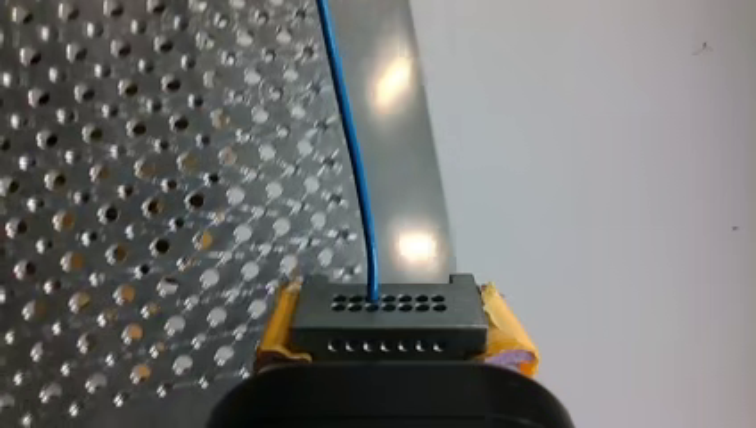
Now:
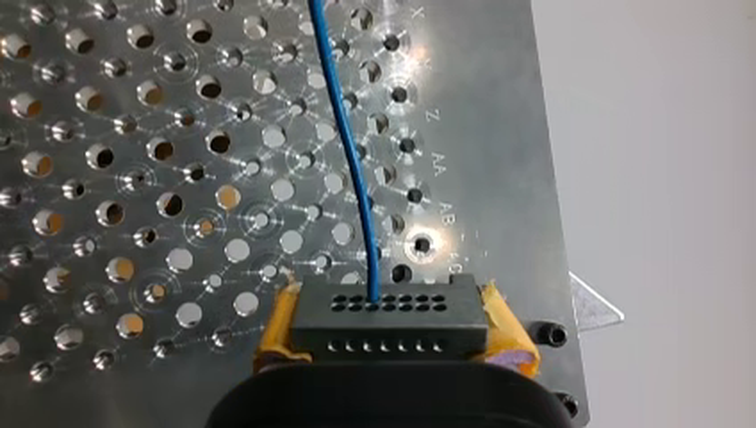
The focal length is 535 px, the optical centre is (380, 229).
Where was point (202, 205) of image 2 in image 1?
[192, 284]
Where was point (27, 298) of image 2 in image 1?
[66, 356]
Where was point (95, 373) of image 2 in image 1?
[115, 408]
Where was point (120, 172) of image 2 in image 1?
[132, 262]
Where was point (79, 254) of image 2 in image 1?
[103, 322]
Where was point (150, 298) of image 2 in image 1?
[155, 353]
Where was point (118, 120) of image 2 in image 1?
[131, 225]
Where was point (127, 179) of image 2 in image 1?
[137, 267]
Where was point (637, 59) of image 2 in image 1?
[524, 156]
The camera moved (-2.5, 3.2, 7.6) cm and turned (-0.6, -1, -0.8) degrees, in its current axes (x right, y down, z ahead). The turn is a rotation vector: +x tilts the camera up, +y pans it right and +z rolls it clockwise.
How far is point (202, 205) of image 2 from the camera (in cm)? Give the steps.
Match in image 1: (192, 284)
Lens distortion: small
Without the rotation = (192, 284) rotated by (0.6, 1, 0.8) degrees = (202, 275)
Parallax in y = 275 - 205 = 70 px
Pixels from centre = 275 - 229 = 46 px
Depth = (focal length × move down - pixels from centre × move ahead) / parallax = (535 × 3.2 - 46 × 7.6) / 70 = (1712 - 349.6) / 70 = 1362.4 / 70 = 19.5 cm
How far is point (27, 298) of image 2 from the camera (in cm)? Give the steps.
Match in image 1: (66, 356)
Lens distortion: small
Without the rotation = (66, 356) rotated by (0.6, 1, 0.8) degrees = (77, 345)
Parallax in x = 77 - 27 = 50 px
Pixels from centre = 77 - 380 = -303 px
Depth = (focal length × move right - pixels from centre × move ahead) / parallax = (535 × (-2.5) - (-303) × 7.6) / 50 = (-1337.5 - (-2302.8)) / 50 = 965.3 / 50 = 19.3 cm
